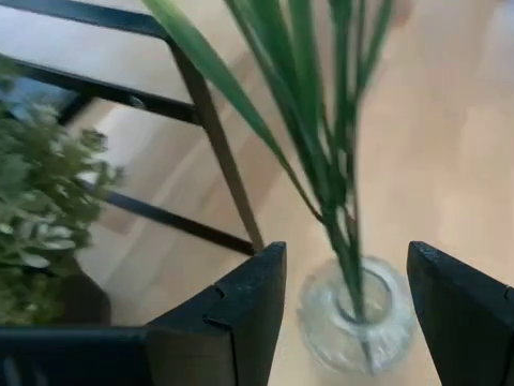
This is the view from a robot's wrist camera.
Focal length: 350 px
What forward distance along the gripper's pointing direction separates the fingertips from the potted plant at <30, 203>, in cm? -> 1.8 centimetres
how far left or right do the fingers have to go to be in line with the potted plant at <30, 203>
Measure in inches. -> 4.3 inches left
